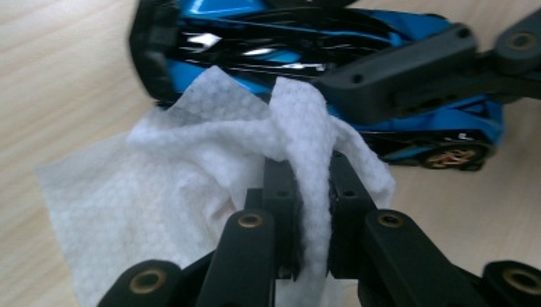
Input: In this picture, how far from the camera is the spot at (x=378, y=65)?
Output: Around 3.2 inches.
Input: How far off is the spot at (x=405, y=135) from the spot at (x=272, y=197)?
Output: Around 2.5 inches.
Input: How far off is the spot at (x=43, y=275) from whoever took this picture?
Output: Around 3.6 inches.
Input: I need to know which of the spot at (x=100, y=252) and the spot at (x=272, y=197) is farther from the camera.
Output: The spot at (x=100, y=252).
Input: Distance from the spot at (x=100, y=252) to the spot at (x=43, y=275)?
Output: Around 0.6 inches.
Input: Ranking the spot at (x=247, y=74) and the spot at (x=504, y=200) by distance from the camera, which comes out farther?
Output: The spot at (x=504, y=200).
